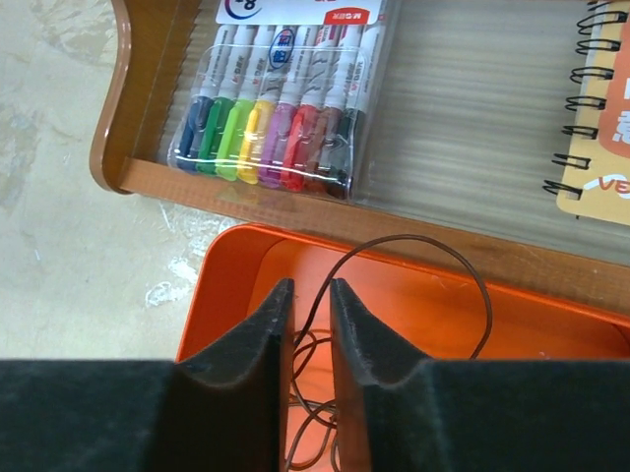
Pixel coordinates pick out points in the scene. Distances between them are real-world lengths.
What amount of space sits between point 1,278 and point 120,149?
161 mm

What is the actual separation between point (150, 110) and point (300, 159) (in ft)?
0.397

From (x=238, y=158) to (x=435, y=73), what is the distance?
0.364ft

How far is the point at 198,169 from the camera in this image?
232 millimetres

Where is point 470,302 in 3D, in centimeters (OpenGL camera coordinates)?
(7.4, -3.2, -20.4)

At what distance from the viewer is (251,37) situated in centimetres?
23.2

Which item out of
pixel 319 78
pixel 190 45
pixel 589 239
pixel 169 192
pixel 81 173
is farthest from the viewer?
pixel 81 173

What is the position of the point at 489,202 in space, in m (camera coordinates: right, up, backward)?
(0.083, 0.016, -0.204)

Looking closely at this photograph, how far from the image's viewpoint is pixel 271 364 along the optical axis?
0.252ft

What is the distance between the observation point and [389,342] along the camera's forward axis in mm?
88

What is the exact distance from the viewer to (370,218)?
203 millimetres

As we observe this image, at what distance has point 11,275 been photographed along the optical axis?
1.040 ft

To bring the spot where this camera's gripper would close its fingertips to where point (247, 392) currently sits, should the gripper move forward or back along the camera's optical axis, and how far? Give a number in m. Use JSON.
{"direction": "back", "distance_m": 0.101}

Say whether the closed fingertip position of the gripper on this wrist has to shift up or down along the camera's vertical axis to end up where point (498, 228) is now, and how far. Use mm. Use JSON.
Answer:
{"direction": "up", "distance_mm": 21}

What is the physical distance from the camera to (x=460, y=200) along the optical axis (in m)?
0.209

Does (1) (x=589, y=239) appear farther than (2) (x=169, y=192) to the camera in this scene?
No

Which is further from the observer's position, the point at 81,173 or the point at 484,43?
the point at 81,173

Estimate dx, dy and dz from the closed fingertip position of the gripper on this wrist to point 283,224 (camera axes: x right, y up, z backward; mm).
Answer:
(-15, 23, -70)

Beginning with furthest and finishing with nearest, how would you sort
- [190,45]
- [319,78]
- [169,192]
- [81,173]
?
[81,173]
[190,45]
[169,192]
[319,78]

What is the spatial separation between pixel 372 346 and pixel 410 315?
0.437 ft

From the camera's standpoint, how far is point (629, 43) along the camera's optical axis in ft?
0.564

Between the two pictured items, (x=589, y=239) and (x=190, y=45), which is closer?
(x=589, y=239)

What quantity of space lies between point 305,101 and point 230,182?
58 millimetres

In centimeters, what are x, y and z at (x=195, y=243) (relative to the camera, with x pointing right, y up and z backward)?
(-7.4, -0.5, -26.5)

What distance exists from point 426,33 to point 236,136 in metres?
0.114

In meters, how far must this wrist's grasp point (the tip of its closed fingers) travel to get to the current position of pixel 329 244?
0.044

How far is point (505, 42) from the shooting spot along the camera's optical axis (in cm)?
21.2
